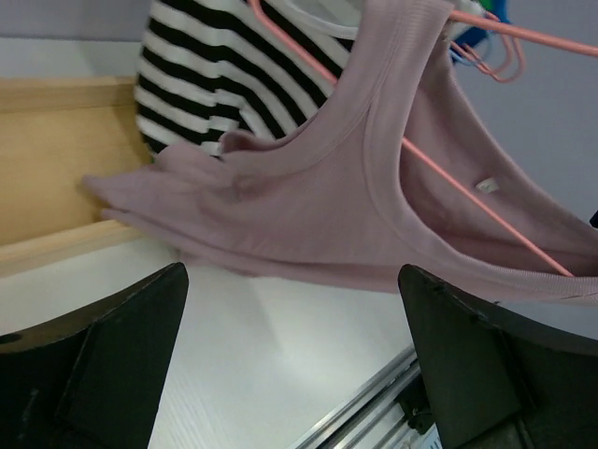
Measured along the approach axis, the fingertips are short of the striped cloth @ (217, 75) by 370mm.
With respect to the gripper tips, the lateral displacement of the striped cloth @ (217, 75) is 108mm to the left.
The along-axis distance from the fingertips to the pale pink garment @ (324, 205) works out to 129mm.
To line the gripper up with the pale pink garment @ (324, 205), it needs to move 21mm to the right.
